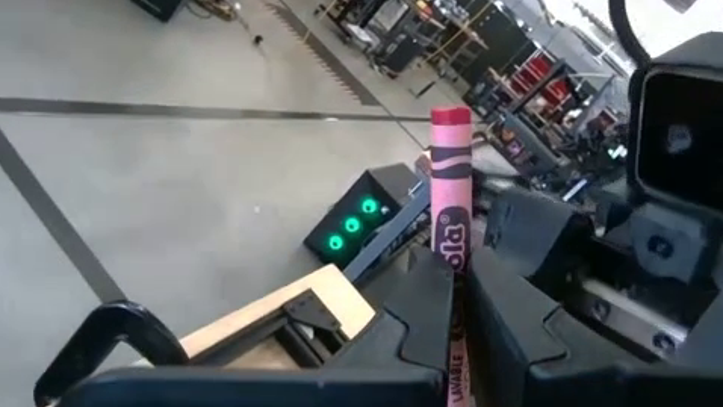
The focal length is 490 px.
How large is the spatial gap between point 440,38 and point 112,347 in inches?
198.83

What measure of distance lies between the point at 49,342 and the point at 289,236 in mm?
1084

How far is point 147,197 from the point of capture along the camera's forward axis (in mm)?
1891

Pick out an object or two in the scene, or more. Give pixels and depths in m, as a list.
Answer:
- pink crayon [449, 208]: 0.097 m

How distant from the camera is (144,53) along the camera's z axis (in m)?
2.658

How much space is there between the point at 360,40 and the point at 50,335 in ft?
14.997

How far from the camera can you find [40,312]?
4.372ft

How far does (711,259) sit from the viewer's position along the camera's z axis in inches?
5.27

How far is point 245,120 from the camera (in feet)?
9.273

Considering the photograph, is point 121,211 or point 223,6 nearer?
point 121,211

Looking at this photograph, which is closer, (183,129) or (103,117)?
(103,117)

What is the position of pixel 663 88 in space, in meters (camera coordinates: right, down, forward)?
(0.089, -0.034, 0.135)

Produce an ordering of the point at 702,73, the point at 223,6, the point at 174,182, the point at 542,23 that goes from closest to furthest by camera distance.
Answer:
the point at 702,73 < the point at 174,182 < the point at 223,6 < the point at 542,23

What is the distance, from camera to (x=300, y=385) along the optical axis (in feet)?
0.116

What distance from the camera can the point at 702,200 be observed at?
0.139 meters

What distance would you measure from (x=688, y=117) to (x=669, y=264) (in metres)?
0.044

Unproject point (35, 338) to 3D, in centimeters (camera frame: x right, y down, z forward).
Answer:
(-79.0, 32.7, 128.2)

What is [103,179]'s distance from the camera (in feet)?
5.954
